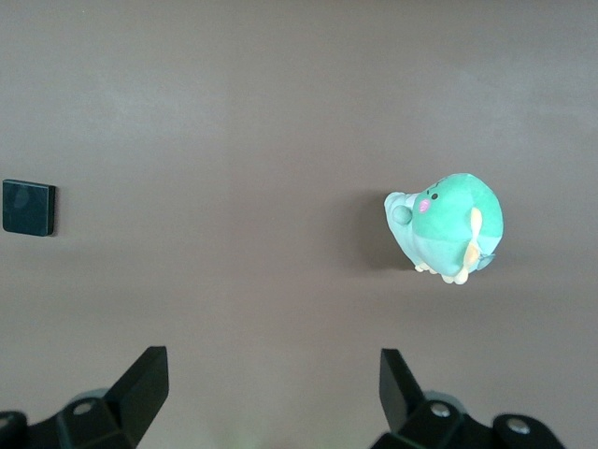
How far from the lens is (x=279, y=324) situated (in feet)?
2.029

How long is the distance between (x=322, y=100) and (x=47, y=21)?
1.417 ft

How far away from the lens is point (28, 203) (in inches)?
22.32

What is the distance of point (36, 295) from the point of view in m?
0.612

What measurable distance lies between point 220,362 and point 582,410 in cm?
65.0

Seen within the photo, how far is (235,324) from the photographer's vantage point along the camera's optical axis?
0.619 m

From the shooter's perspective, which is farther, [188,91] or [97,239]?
[97,239]

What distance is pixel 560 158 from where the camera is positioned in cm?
56.9

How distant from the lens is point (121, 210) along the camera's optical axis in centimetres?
58.7

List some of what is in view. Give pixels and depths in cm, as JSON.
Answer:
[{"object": "plush dinosaur", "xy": [448, 226], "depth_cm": 41.5}, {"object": "phone", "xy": [29, 207], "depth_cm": 56.8}]

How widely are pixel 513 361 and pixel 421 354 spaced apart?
16.2 centimetres

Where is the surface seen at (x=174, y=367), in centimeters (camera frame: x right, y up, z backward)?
(-22.4, -24.8, -63.3)

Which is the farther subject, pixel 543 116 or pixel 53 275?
pixel 53 275

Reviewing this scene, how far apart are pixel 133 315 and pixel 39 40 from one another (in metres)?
0.455

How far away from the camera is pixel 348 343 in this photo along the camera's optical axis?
62.3 centimetres

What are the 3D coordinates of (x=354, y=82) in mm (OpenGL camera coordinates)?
(82, 219, -552)

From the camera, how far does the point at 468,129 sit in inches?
22.16
